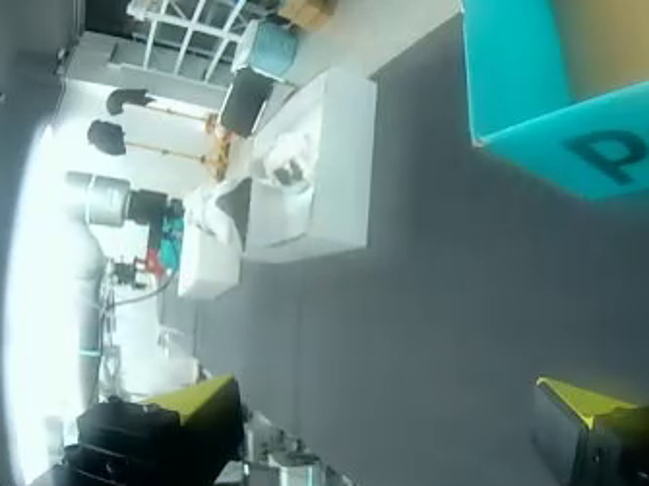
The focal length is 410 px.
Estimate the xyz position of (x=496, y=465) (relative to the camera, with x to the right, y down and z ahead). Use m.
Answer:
(0.170, 0.236, 0.353)

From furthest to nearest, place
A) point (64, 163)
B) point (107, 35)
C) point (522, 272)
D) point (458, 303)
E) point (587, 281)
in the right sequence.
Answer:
point (107, 35), point (64, 163), point (458, 303), point (522, 272), point (587, 281)

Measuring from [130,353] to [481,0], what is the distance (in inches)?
176.19

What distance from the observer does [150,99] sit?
4.369m

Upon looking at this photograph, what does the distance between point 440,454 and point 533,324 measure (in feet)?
0.664

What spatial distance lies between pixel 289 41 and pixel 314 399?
11.701 feet

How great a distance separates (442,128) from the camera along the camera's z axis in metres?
0.508

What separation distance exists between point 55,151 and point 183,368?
2.890 m

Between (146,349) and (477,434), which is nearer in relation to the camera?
(477,434)

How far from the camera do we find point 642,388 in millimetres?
237

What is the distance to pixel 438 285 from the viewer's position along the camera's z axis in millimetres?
475

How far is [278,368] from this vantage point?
887 mm

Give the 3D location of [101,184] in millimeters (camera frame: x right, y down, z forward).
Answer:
(-435, -107, 702)

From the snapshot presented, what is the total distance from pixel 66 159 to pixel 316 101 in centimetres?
452.1

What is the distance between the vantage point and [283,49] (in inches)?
137.85

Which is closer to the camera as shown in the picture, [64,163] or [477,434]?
[477,434]

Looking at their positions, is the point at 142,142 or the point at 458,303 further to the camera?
the point at 142,142

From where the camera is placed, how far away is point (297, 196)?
88.5cm

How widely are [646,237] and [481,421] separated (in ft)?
0.831

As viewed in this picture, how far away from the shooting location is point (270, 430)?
2442mm

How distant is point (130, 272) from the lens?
1.755 m

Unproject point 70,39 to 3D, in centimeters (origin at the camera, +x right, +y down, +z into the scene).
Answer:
(-329.3, -244.1, 393.2)

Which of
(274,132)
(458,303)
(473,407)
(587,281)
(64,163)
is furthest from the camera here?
(64,163)
